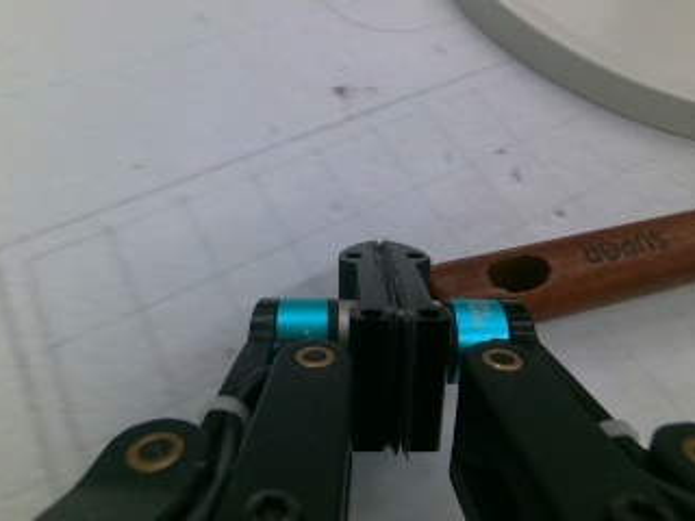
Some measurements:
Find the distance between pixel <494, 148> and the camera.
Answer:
around 14.5 cm
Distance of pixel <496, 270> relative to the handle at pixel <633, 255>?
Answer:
around 4.1 cm
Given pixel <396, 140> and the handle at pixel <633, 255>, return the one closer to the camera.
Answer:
the handle at pixel <633, 255>
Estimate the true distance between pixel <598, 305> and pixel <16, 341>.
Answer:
around 13.5 cm
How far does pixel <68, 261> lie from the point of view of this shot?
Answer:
around 11.3 cm
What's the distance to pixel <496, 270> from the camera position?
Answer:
around 9.5 cm
